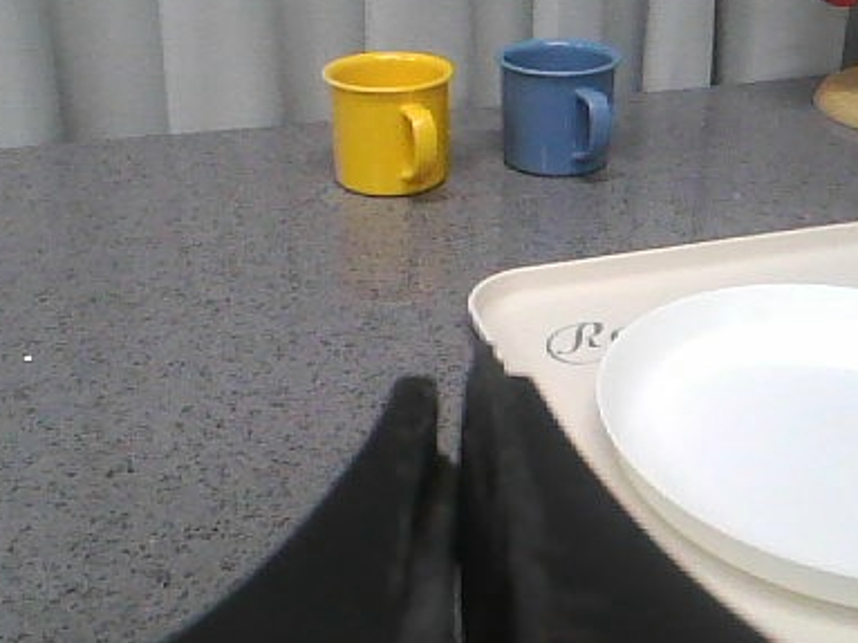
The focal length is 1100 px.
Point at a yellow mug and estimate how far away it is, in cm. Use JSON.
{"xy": [390, 95], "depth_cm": 61.7}
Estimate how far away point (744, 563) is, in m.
0.34
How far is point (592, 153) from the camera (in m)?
0.66
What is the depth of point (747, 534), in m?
0.36
